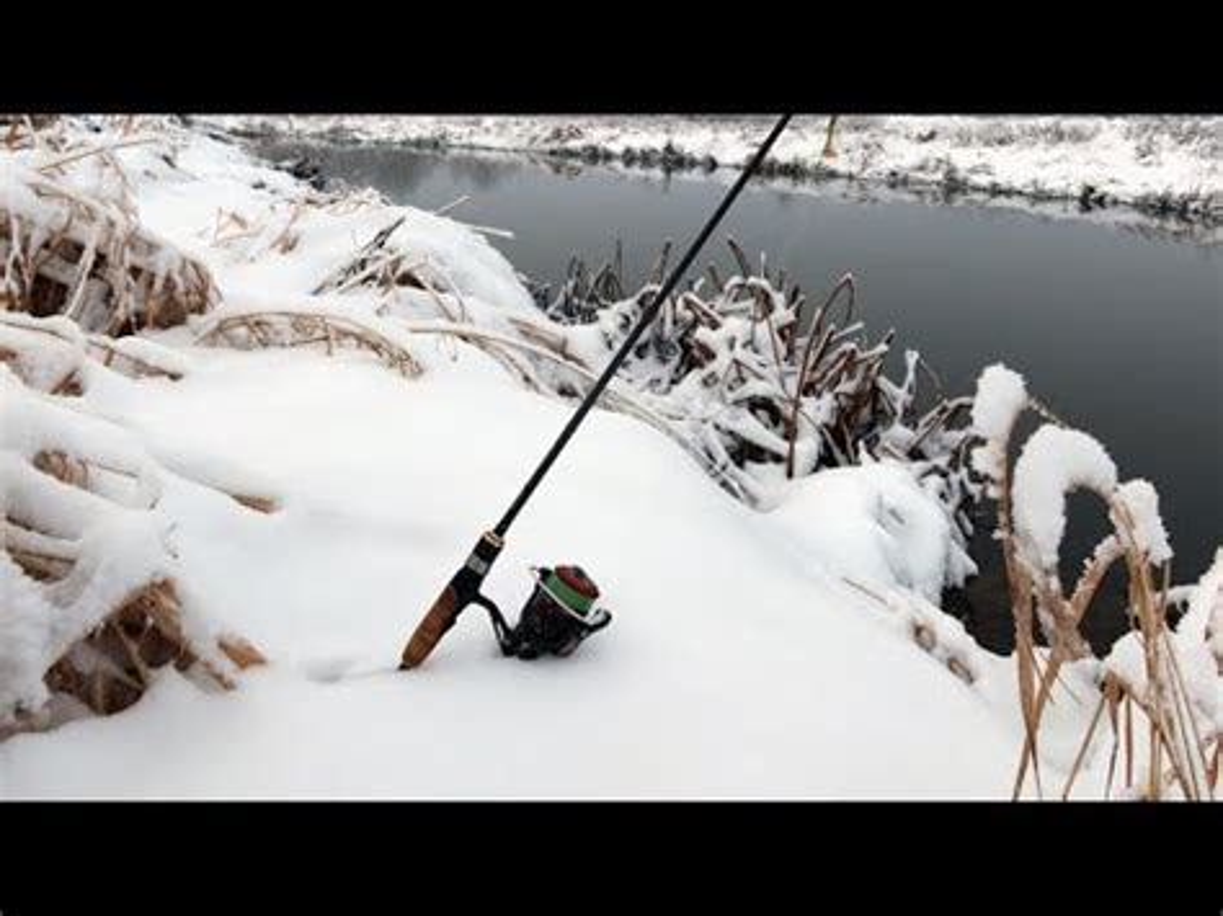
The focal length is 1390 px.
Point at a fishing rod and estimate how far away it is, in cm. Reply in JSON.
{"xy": [499, 532], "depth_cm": 152.8}
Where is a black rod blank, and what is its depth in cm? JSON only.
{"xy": [638, 331], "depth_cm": 142.3}
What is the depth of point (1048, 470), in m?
1.330
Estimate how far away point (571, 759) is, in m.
1.441
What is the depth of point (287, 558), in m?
1.645
